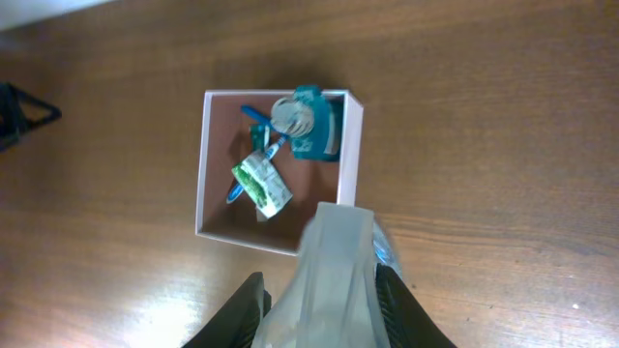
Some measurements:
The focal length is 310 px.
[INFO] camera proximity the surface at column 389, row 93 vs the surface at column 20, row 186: the surface at column 389, row 93
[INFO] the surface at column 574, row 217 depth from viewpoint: 34.6 centimeters
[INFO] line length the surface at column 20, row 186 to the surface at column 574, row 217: 102.7 centimeters
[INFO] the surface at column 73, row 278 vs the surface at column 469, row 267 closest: the surface at column 469, row 267
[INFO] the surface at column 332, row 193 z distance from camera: 44.6 centimeters
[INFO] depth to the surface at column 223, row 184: 46.5 centimeters
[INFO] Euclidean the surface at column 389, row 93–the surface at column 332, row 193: 15.7 centimeters
